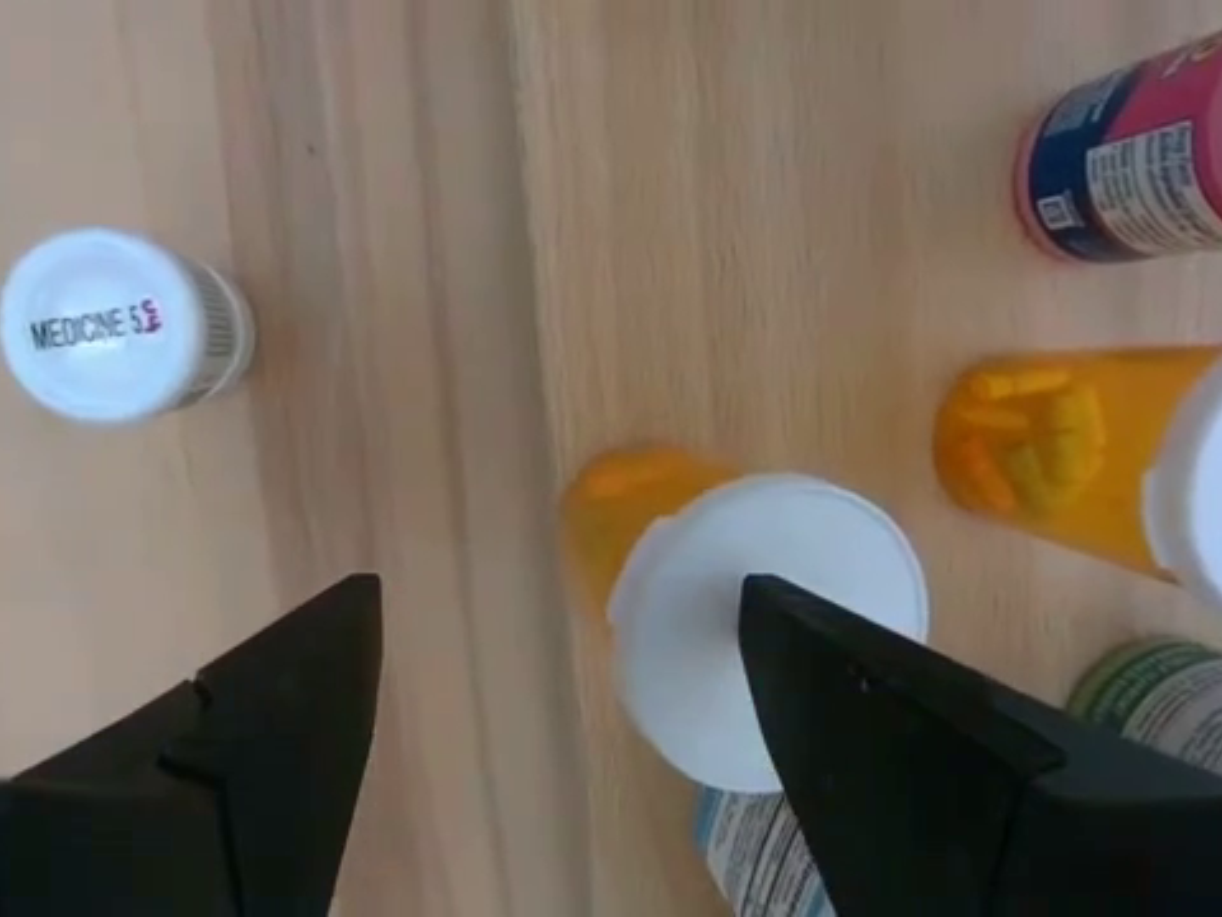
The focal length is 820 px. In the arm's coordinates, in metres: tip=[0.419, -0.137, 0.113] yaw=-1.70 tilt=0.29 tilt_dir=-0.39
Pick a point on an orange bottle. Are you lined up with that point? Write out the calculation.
Orange bottle: at (701, 632)
Going straight down, the gripper lands at: (501, 497)
Offset right in the image: about 0.018 m
Offset up in the image: about -0.005 m
Image right, in the arm's axes = (cos(yaw), sin(yaw)) = (cos(-1.70), sin(-1.70)) = (-0.129, -0.992)
Image up, in the arm's axes = (-sin(yaw), cos(yaw)) = (0.992, -0.129)
Move = offset right * image right + offset up * image up = 0.018 * (-0.129, -0.992) + (-0.005) * (0.992, -0.129) = (-0.007, -0.017) m
New position = tip + move = (0.419, -0.137) + (-0.007, -0.017) = (0.412, -0.154) m
Distance to move = sqrt((-0.007)^2 + (-0.017)^2) = 0.018 m
Lined up (within 0.02 m)? 0.018 < 0.02, so yes
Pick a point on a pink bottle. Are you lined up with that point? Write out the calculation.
Pink bottle: at (1159, 141)
Going straight down, the gripper lands at: (501, 497)
Offset right in the image: about 0.107 m
Offset up in the image: about 0.071 m
Image right, in the arm's axes = (cos(yaw), sin(yaw)) = (cos(-1.70), sin(-1.70)) = (-0.129, -0.992)
Image up, in the arm's axes = (-sin(yaw), cos(yaw)) = (0.992, -0.129)
Move = offset right * image right + offset up * image up = 0.107 * (-0.129, -0.992) + 0.071 * (0.992, -0.129) = (0.057, -0.115) m
New position = tip + move = (0.419, -0.137) + (0.057, -0.115) = (0.476, -0.252) m
Distance to move = sqrt(0.057^2 + (-0.115)^2) = 0.128 m
Lined up (within 0.02 m)? 0.128 >= 0.02, so no
